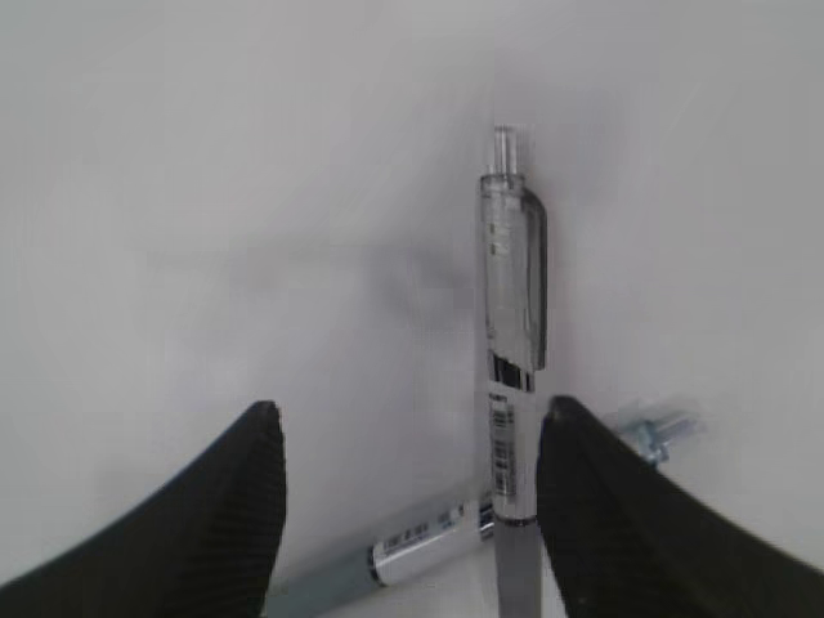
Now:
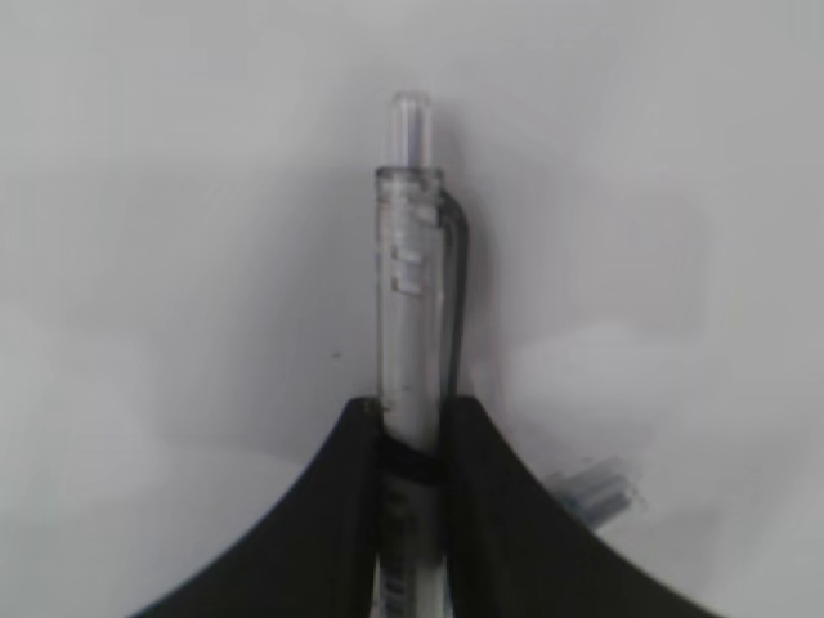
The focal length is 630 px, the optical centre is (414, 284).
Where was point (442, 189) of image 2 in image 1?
[524, 187]
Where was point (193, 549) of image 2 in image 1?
[355, 453]
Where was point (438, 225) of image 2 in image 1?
[521, 210]
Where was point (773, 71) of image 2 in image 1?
[753, 95]
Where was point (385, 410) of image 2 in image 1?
[490, 337]
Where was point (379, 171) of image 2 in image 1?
[482, 178]
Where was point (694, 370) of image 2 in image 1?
[716, 312]
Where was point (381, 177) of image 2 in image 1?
[484, 181]
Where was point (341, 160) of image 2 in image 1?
[457, 172]
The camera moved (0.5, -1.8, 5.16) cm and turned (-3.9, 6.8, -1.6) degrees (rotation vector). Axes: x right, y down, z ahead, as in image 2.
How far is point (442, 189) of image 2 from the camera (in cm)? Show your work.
Same point in image 1: (524, 187)
Lens distortion: small
With the camera's turn undone = (524, 187) rotated by (3.9, -6.8, 1.6) degrees = (452, 146)
Disparity in y = 146 - 189 = -43 px
Pixels from centre = 146 - 284 = -138 px
Depth = (focal length × move down - pixels from centre × move ahead) / disparity = (630 × (-1.8) - (-138) × 5.16) / (-43) = (-1134 - (-712.08)) / (-43) = -421.92 / (-43) = 9.8 cm
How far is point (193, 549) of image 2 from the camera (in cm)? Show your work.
Same point in image 1: (355, 453)
Lens distortion: small
With the camera's turn undone = (355, 453) rotated by (3.9, -6.8, 1.6) degrees = (276, 408)
Disparity in y = 408 - 549 = -141 px
Pixels from centre = 408 - 284 = 124 px
Depth = (focal length × move down - pixels from centre × move ahead) / disparity = (630 × (-1.8) - 124 × 5.16) / (-141) = (-1134 - 639.84) / (-141) = -1773.84 / (-141) = 12.6 cm
